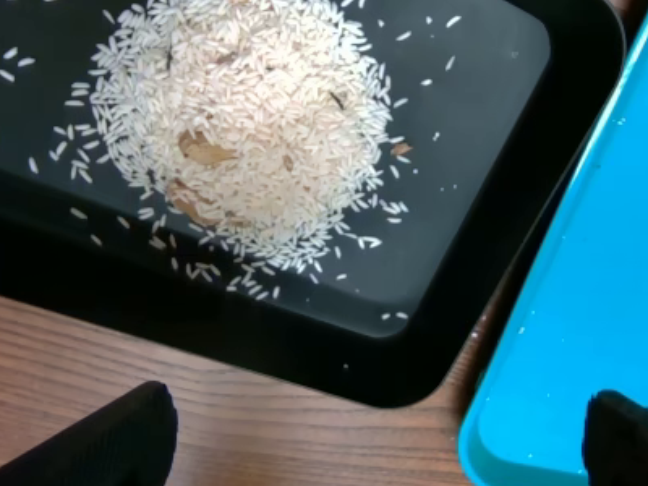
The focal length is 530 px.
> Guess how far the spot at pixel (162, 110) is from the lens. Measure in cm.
roughly 21.4 cm
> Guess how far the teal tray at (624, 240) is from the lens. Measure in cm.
roughly 24.2 cm
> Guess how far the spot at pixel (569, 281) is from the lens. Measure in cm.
roughly 25.1 cm
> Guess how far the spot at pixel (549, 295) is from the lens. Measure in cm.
roughly 25.5 cm
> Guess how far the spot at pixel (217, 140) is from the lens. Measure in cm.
roughly 21.2 cm
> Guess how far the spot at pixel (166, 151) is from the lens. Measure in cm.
roughly 22.2 cm
